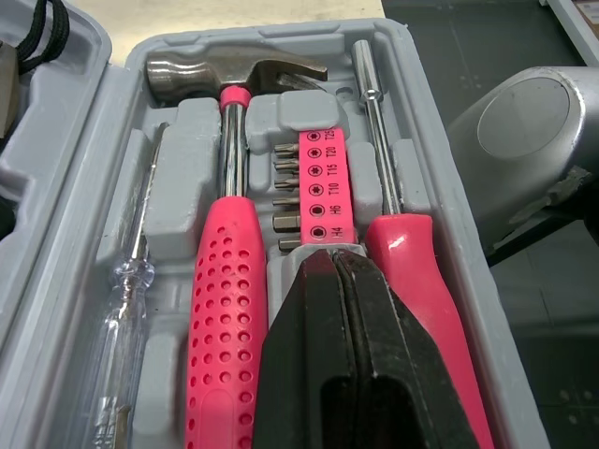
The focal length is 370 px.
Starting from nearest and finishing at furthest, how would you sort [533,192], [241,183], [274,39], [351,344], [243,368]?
[351,344]
[243,368]
[241,183]
[274,39]
[533,192]

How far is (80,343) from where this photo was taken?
98mm

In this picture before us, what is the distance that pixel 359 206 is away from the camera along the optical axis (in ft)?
0.396

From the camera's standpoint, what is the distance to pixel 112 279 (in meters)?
0.108

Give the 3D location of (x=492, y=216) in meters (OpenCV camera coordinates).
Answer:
(0.138, -0.007, 0.263)

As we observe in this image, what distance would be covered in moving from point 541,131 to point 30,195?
0.881ft

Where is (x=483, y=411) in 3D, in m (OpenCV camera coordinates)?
(0.042, 0.042, 0.083)

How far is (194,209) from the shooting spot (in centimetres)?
11.8

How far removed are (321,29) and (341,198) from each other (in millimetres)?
86

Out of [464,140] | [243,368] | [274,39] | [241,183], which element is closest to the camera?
[243,368]

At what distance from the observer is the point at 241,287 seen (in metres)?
0.103

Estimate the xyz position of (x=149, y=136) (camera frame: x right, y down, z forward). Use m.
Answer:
(-0.057, -0.034, 0.137)

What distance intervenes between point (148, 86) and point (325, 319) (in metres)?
0.130

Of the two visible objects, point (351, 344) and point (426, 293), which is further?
point (426, 293)

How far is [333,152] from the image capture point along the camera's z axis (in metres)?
0.128

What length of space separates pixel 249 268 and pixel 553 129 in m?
0.219

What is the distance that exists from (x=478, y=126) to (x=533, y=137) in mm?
41

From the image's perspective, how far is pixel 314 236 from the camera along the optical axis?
11.3 centimetres

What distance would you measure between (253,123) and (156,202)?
45 millimetres

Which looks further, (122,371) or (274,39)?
(274,39)

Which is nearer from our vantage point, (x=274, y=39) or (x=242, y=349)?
(x=242, y=349)

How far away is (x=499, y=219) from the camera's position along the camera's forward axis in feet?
0.859

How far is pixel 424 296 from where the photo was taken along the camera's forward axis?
97 millimetres
